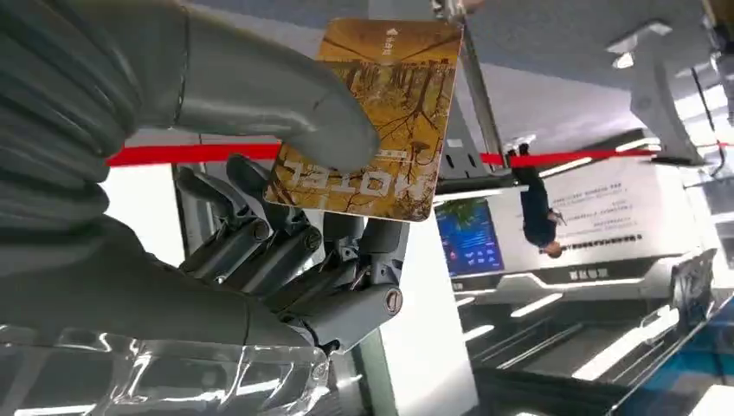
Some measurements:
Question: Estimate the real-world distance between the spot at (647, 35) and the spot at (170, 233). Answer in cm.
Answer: It's about 372.7 centimetres.

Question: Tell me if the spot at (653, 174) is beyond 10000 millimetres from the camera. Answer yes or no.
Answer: No

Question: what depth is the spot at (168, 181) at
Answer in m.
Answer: Close to 2.932 metres.

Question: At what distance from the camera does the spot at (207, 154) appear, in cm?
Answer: I'd estimate 92.9 centimetres.

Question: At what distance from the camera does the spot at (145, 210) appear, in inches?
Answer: 109.6 inches from the camera.

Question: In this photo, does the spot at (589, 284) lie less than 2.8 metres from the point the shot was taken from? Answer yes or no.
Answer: No

